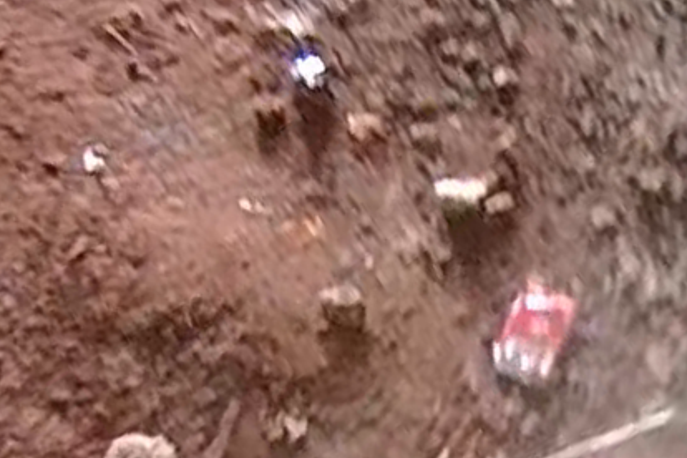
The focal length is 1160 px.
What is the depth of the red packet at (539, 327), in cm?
140.1
